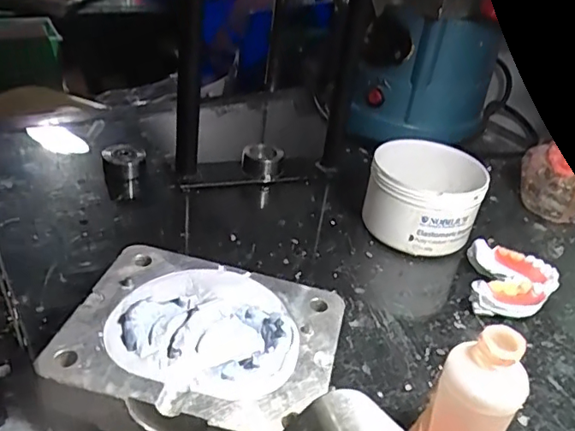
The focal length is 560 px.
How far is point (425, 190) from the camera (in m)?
0.415
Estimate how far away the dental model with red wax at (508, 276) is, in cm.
39.9
